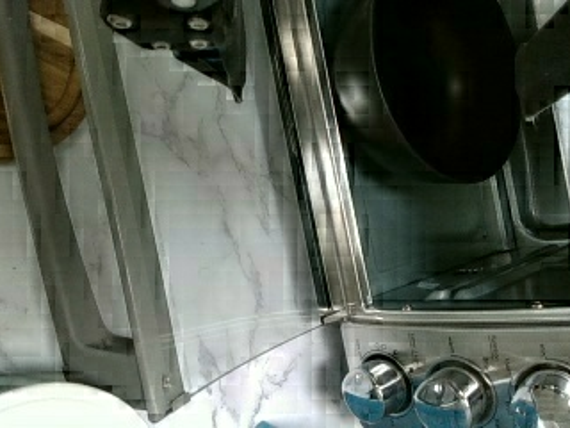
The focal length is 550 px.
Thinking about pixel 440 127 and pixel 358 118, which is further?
pixel 440 127

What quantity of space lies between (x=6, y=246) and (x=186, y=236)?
10.6 cm

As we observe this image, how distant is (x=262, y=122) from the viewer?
0.40 metres

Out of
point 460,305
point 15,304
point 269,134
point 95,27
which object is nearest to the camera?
point 95,27

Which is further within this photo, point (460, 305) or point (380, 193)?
point (380, 193)

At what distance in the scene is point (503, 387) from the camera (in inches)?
12.34

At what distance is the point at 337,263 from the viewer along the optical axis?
0.38 meters

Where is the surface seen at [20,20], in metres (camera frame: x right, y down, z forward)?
(-0.137, -0.100, 0.282)

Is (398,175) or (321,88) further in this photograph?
(398,175)

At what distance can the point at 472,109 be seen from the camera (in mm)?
448

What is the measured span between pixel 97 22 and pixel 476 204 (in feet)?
1.23

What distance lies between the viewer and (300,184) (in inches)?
14.69

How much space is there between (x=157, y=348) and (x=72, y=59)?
168 mm

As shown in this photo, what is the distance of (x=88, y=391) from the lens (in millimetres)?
226

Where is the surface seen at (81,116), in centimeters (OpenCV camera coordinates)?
(-11.5, -5.5, 30.8)

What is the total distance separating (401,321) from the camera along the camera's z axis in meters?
0.35

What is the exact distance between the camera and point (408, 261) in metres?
0.44

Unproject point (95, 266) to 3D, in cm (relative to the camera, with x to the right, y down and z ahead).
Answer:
(-11.0, 3.1, 31.8)

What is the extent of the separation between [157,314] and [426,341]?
170mm

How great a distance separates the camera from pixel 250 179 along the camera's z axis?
0.39 m

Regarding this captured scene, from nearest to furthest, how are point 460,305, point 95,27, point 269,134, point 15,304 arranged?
point 95,27
point 15,304
point 460,305
point 269,134

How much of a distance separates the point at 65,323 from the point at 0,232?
0.204 ft

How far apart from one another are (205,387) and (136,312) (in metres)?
0.13
